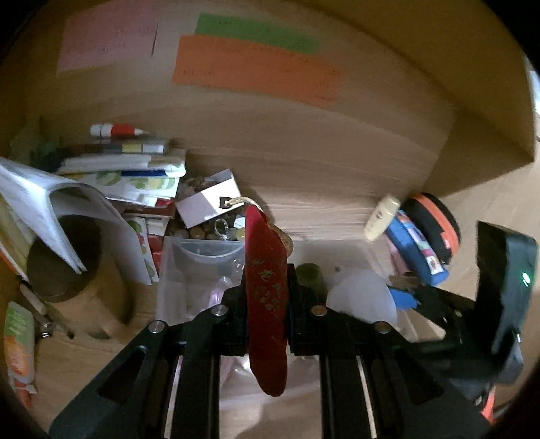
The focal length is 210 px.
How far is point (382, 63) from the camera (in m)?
0.20
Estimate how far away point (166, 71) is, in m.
0.17
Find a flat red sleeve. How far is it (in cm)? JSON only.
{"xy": [267, 304], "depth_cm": 8.3}
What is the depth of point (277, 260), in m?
0.10
